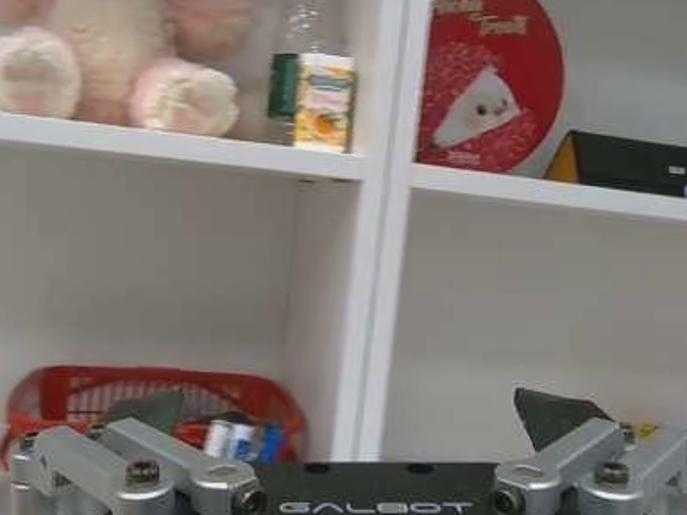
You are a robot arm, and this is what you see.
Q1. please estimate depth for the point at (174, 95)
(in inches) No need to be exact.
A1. 20 in

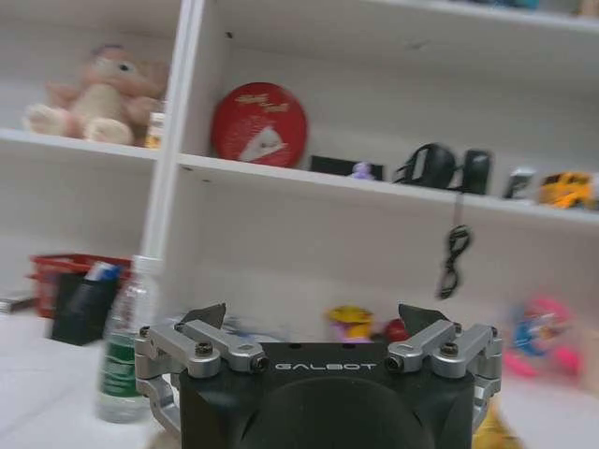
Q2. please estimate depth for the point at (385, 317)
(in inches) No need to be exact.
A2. 34 in

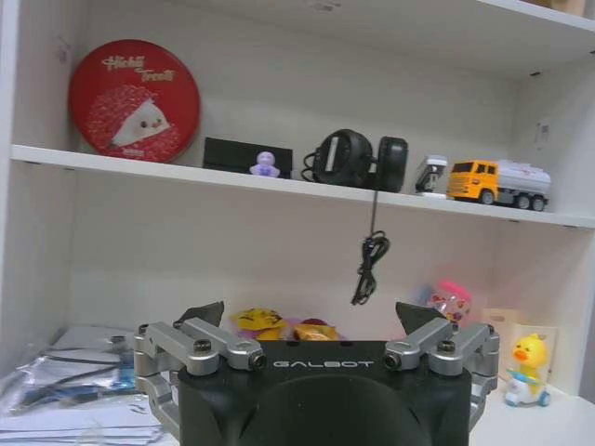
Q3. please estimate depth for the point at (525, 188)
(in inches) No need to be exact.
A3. 28 in

